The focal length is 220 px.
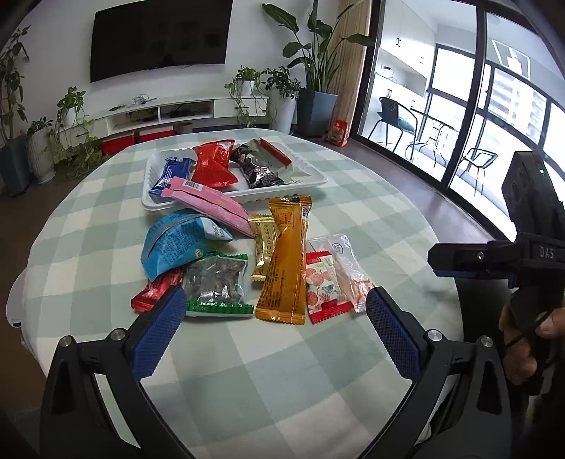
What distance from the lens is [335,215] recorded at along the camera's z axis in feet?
1.076

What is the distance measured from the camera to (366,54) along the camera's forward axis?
190.2 centimetres

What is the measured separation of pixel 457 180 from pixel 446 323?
2.327 metres

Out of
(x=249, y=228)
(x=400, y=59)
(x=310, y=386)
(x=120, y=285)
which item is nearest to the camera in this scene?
(x=310, y=386)

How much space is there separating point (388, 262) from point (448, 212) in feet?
6.265

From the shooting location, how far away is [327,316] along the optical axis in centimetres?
18.8

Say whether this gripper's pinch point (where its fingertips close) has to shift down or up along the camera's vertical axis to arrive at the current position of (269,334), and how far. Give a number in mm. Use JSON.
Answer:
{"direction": "down", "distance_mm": 59}

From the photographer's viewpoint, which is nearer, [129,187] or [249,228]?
[249,228]

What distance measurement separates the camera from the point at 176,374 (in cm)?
12.9

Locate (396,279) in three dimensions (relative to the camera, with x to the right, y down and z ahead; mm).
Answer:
(149, 66, 235)

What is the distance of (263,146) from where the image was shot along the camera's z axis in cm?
39.5

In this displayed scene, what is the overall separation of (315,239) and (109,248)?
0.878ft

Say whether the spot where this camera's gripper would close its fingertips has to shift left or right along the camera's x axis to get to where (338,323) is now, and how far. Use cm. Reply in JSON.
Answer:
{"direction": "right", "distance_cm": 6.0}

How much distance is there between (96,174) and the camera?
0.347 m

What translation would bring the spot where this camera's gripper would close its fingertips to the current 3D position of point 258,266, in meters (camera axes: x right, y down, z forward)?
(-0.017, 0.005, 0.083)

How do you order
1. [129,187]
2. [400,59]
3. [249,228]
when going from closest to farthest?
[249,228] < [129,187] < [400,59]

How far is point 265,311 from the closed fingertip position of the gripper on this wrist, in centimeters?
6.8

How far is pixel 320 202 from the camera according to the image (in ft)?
1.154

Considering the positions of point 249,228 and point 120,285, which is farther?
point 249,228

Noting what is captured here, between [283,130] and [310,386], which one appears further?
[283,130]

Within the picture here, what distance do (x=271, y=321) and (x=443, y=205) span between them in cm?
214.5

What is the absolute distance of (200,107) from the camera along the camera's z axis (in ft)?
5.944

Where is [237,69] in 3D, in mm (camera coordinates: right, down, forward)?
(-389, -1584, 1784)

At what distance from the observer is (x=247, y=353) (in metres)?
0.156

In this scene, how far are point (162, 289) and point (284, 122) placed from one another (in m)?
2.212

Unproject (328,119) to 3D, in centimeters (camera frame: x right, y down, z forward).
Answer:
(59.8, -119.7, 220.2)

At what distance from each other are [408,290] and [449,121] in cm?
369.7
